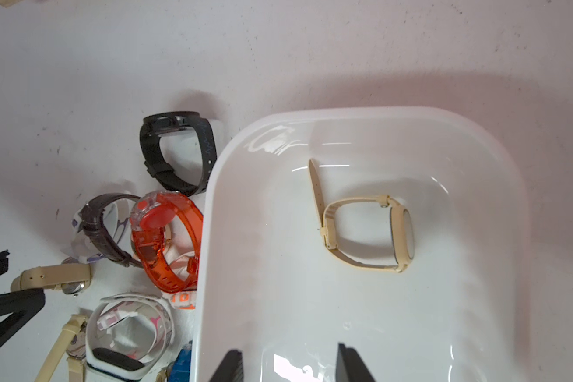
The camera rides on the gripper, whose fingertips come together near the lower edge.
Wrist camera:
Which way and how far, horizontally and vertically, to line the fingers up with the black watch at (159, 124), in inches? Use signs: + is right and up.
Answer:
[-4.2, 1.3]
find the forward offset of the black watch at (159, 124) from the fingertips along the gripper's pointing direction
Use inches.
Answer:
6.5
